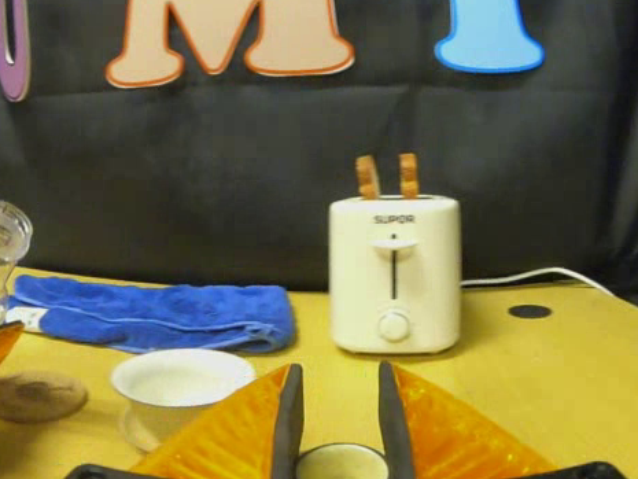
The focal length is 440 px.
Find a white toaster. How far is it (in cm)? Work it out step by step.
Pixel: (390, 235)
Edge pixels: (329, 274), (460, 274)
Span in pixels = 460 - 329 = 131 px
Real span ~ 12.7 cm
Depth = focal length * real span / span in pixels = 440 * 12.7 / 131 = 42.7 cm
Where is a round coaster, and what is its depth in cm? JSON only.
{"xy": [36, 397], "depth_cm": 25.1}
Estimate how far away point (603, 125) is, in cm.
59.9
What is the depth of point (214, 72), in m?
0.618
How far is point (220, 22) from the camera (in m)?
0.607
